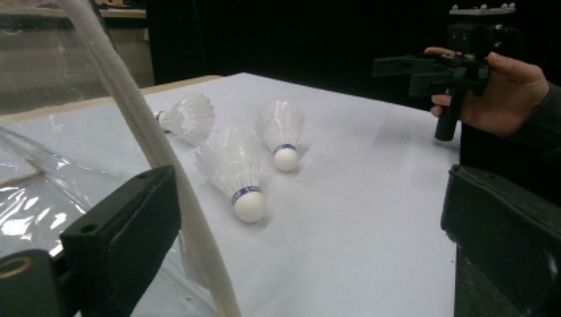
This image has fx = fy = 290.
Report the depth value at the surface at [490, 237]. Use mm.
74 millimeters
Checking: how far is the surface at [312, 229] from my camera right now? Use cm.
23.4 centimeters
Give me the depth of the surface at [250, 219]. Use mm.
224 millimeters
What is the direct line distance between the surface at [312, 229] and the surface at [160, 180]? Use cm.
17.4 centimeters
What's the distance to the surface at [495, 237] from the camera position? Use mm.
72 millimeters
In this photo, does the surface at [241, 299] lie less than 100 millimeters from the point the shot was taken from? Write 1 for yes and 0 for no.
0
